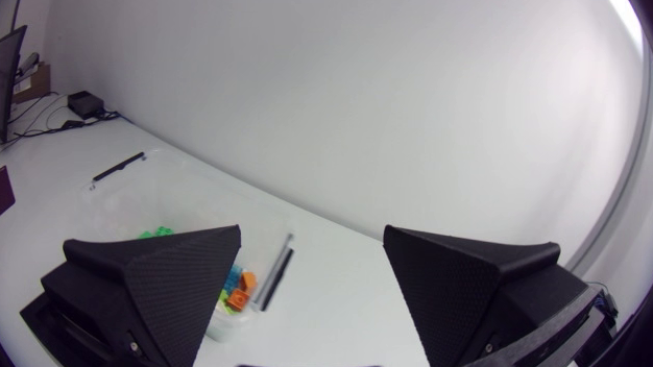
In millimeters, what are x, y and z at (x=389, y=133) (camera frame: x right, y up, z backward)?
(144, 111, -518)

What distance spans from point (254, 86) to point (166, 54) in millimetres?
340

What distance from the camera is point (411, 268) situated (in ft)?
0.264

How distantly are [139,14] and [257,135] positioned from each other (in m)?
0.651

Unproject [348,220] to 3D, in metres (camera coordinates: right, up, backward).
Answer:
(0.062, -0.102, -0.649)

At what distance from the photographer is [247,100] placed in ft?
1.790

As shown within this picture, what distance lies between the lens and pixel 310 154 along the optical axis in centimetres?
58.1

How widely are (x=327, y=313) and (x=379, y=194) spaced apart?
0.318 meters

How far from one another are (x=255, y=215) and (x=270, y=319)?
0.617 ft

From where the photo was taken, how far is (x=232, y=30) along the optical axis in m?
0.463

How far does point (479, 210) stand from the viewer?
0.554 meters

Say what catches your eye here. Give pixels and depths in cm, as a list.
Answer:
- container [127,193]: 28.1 cm

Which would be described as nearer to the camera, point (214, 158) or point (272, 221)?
point (272, 221)

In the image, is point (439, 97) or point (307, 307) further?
point (439, 97)

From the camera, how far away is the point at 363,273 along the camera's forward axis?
518mm

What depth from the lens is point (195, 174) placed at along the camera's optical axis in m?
0.333

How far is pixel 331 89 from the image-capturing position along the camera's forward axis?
1.627ft
